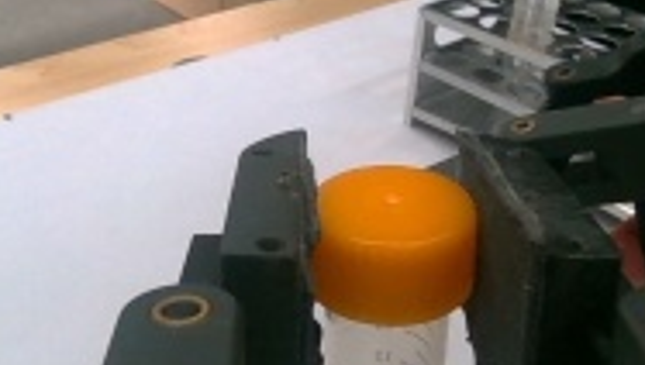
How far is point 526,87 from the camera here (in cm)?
39.9

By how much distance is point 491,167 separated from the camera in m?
0.099

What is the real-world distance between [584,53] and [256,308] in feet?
1.105

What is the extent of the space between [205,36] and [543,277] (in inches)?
21.11

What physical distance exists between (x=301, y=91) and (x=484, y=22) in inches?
4.90

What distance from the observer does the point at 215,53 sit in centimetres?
55.9

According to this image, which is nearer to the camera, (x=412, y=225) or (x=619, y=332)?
(x=619, y=332)

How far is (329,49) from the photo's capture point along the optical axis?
0.529 metres

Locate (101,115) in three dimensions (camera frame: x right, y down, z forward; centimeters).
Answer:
(-12.8, -3.9, 43.1)

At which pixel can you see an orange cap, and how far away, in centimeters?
[394, 242], 9.1 centimeters

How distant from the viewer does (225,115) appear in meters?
0.441

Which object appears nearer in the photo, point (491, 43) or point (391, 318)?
point (391, 318)

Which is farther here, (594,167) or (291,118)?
(291,118)

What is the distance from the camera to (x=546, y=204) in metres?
0.087

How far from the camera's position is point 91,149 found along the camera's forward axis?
401 mm

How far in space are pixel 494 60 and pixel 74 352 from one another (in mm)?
266

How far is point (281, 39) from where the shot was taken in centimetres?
53.9

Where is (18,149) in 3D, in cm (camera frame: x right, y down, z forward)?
(-16.2, -1.7, 39.5)
